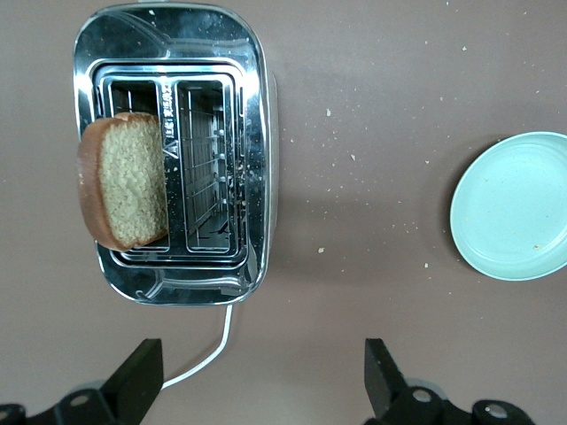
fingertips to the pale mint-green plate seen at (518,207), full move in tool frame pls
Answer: 32.3 cm to the right, then 4.8 cm up, then 30.1 cm forward
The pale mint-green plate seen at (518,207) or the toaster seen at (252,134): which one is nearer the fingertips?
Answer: toaster
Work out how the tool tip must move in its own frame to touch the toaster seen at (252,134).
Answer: 1.6 cm to the left, then 11.7 cm up, then 11.3 cm forward
